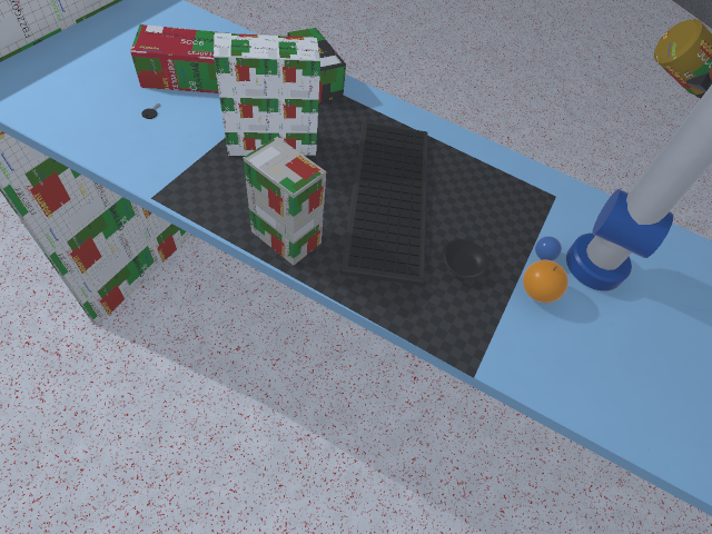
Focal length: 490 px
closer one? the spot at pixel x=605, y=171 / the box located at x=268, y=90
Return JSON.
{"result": "box located at x=268, y=90"}
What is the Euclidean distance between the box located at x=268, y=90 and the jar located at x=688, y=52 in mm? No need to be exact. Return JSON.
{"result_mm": 682}
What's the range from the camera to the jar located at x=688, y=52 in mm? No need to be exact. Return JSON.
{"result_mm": 771}
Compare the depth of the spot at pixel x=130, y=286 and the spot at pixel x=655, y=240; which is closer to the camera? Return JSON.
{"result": "spot at pixel x=655, y=240"}
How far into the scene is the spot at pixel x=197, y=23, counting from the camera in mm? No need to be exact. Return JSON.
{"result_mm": 1106}
